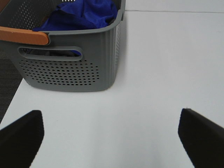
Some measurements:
What is the distance that the fingertips are from the orange handle at x=21, y=34?
[a] 24.5 centimeters [b] 53.3 centimeters
a
Does the grey perforated basket at x=70, y=70 appear on the right-hand side relative to the gripper?
[a] No [b] Yes
a
How far should the end effector advance along its axis to be level with the grey perforated basket at x=70, y=70?
[a] 13.2 centimeters [b] 24.5 centimeters
b
